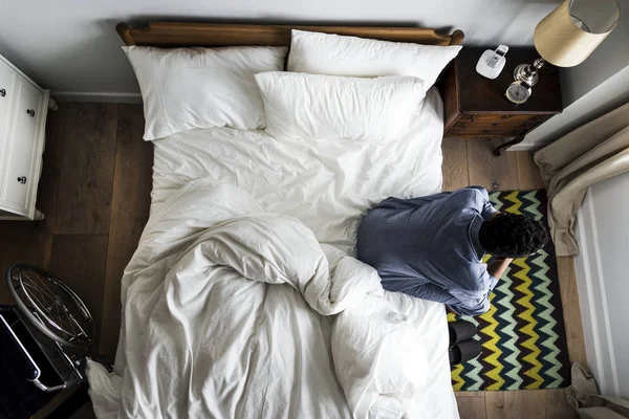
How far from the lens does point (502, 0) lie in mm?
1674

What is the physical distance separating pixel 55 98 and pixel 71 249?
82 centimetres

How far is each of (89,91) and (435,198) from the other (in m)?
1.85

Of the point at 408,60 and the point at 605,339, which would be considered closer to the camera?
the point at 408,60

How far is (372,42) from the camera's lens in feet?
5.67

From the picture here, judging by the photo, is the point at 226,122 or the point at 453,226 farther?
the point at 226,122

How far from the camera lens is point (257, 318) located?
146 cm

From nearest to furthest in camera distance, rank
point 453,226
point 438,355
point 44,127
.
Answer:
point 453,226 < point 438,355 < point 44,127

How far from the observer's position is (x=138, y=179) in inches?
84.0

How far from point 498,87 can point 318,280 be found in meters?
1.21

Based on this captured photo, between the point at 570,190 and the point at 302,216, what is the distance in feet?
4.65

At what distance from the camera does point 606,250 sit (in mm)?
2043

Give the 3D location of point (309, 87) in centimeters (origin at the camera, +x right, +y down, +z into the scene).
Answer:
(-2, -50, 167)

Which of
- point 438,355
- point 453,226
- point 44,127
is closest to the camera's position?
point 453,226

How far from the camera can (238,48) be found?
5.72 ft

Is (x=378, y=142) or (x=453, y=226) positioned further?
(x=378, y=142)

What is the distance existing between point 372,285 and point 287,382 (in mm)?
461

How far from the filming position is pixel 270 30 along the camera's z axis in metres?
1.73

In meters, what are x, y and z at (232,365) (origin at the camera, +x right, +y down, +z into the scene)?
(-0.28, 0.52, 1.37)

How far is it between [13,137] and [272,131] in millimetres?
1155

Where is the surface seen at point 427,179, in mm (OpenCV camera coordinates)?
(507, -135, 1828)

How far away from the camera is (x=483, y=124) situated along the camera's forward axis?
1.97 meters

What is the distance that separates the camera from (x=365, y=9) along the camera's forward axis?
5.59 feet
